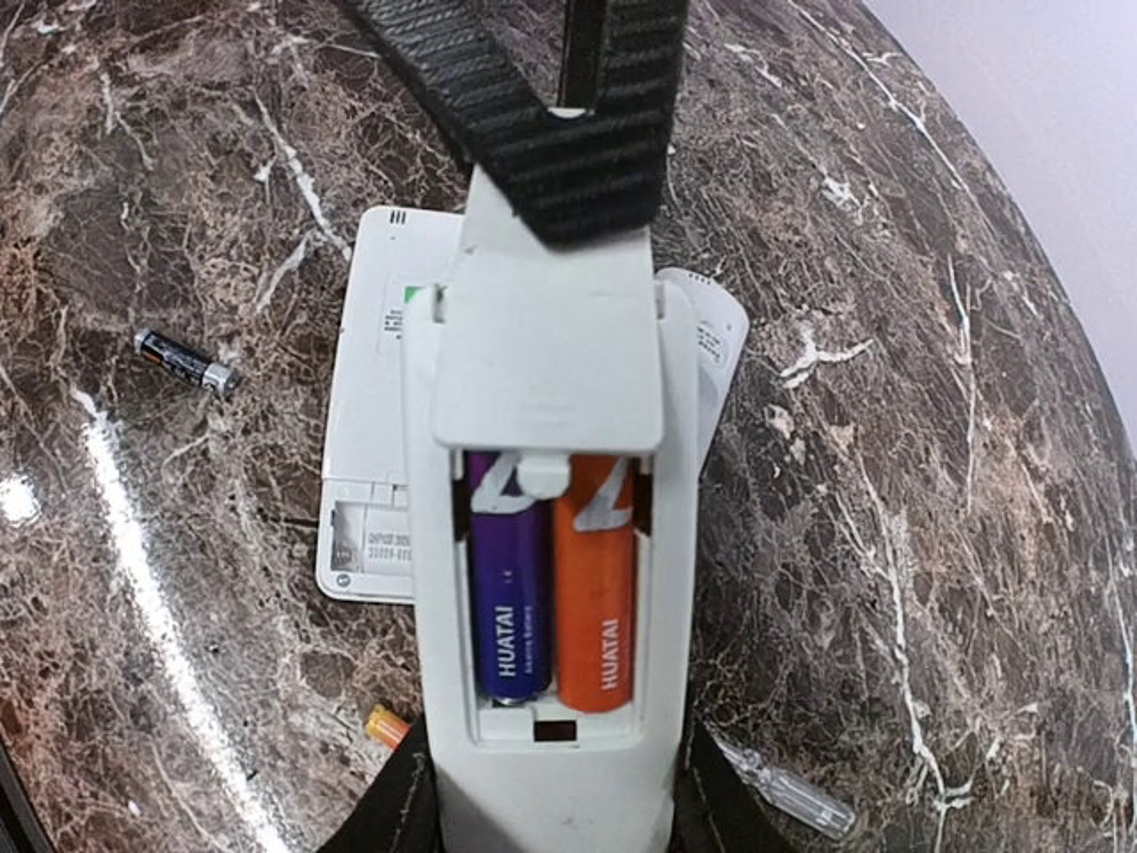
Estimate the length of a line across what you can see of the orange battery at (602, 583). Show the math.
Actual size ≈ 1.0 cm
Endpoints: (555, 583), (635, 583)
Apparent size = 635 − 555 = 80 px
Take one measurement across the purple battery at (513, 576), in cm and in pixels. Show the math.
Actual size ≈ 1.0 cm
Endpoints: (469, 578), (549, 576)
Apparent size = √((549 − 469)² + (578 − 576)²) = 80 px
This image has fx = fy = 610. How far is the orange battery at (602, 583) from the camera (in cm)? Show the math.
Distance from the camera = focal length × actual size ÷ apparent size = 610 × 1.0 ÷ 80 = 7.6 cm
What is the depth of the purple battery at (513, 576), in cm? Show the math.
Distance from the camera = focal length × actual size ÷ apparent size = 610 × 1.0 ÷ 80 = 7.6 cm
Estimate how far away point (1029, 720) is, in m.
0.246
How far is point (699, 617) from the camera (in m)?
0.212
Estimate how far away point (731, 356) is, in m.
0.225
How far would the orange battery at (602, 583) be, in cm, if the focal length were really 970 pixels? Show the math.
Distance from the camera = focal length × actual size ÷ apparent size = 970 × 1.0 ÷ 80 = 12.1 cm
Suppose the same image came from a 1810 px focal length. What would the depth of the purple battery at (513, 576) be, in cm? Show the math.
Distance from the camera = focal length × actual size ÷ apparent size = 1810 × 1.0 ÷ 80 = 22.6 cm
